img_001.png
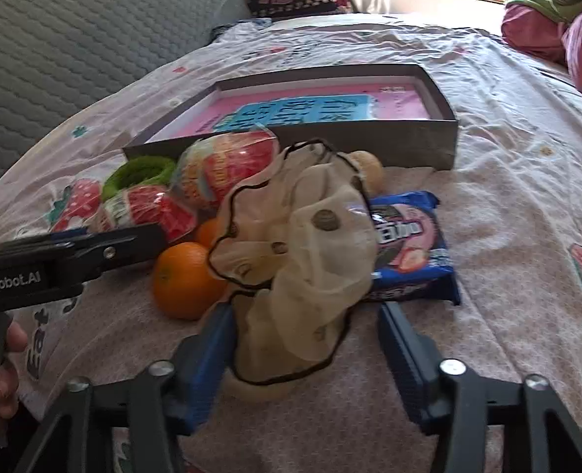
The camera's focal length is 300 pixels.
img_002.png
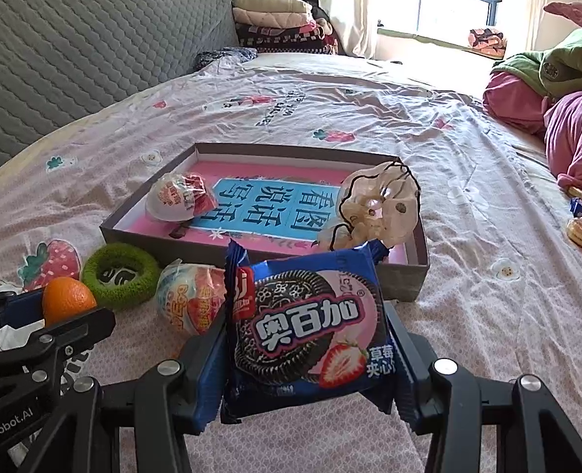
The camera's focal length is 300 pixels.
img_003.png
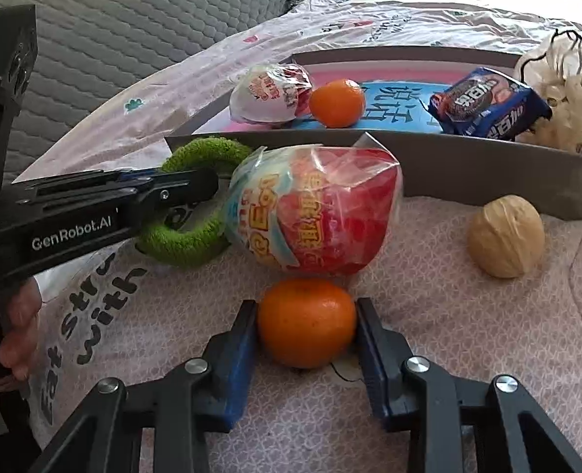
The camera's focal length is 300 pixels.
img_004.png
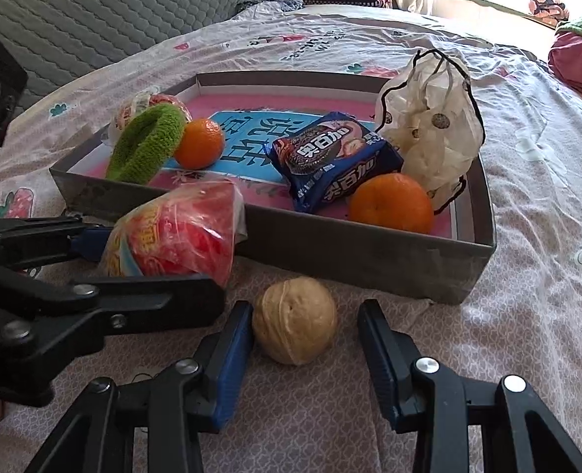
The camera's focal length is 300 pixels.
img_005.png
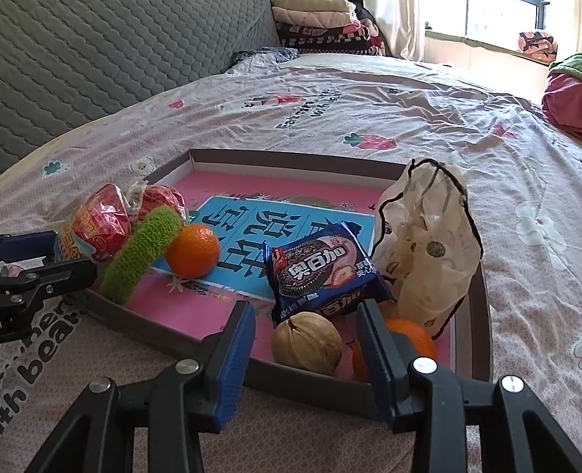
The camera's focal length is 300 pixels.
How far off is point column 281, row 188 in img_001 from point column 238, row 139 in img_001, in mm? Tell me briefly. Best guess: 67 mm.
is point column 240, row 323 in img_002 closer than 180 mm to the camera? Yep
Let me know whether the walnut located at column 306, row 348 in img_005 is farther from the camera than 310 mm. Nope
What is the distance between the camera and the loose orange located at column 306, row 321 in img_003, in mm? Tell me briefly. Roughly 98 mm from the viewpoint.
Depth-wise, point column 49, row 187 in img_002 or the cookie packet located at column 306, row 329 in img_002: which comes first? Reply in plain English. Looks like the cookie packet located at column 306, row 329 in img_002.
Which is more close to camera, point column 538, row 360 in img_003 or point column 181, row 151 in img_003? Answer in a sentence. That's point column 538, row 360 in img_003.
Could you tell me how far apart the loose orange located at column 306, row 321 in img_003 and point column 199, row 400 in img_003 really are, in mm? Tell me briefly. Looks like 45 mm.
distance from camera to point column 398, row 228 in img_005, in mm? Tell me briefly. About 155 mm.
